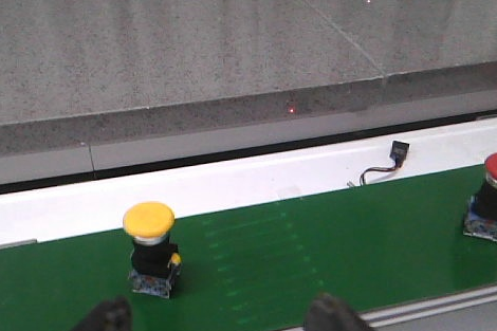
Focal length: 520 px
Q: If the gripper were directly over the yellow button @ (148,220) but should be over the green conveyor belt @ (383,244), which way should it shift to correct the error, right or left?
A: right
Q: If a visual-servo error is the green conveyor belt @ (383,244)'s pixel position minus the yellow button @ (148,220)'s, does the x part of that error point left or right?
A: right
